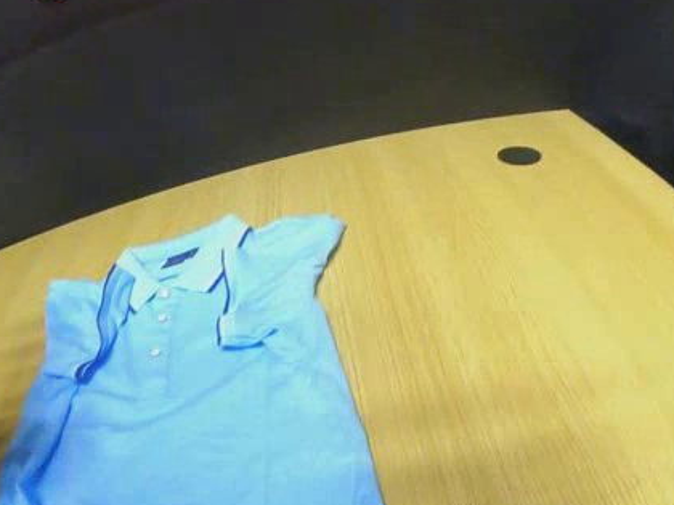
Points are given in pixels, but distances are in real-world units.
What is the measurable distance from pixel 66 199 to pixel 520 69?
26.64 inches

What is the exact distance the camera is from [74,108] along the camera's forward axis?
2.001 ft

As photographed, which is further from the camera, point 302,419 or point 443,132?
point 443,132

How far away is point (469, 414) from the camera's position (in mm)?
295

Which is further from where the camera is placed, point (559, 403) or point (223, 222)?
point (223, 222)

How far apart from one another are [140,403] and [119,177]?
0.45 meters

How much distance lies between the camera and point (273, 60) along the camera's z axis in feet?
1.99

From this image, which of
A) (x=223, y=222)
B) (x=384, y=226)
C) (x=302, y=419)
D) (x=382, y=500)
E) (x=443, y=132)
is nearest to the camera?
(x=382, y=500)

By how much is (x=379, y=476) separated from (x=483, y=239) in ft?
0.86

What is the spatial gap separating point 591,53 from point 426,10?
23.8 centimetres

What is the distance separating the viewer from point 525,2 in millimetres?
554

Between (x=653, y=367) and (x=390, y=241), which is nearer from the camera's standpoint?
(x=653, y=367)

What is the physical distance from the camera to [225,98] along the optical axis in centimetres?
63.8

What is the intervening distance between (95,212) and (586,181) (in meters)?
0.67

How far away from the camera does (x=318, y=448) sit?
0.973ft

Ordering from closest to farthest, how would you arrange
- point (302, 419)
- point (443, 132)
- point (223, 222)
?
1. point (302, 419)
2. point (223, 222)
3. point (443, 132)

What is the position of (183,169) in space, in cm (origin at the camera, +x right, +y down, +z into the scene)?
(-21.7, -13.9, 70.2)

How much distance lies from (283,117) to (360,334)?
1.338 feet

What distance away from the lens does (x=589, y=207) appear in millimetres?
458

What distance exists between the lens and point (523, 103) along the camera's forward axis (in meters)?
0.67

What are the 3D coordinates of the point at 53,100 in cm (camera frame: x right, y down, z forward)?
(-38.4, -25.0, 59.6)

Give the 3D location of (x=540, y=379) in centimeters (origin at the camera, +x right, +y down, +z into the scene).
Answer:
(13.1, 9.0, 30.4)

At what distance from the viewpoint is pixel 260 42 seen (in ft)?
1.93
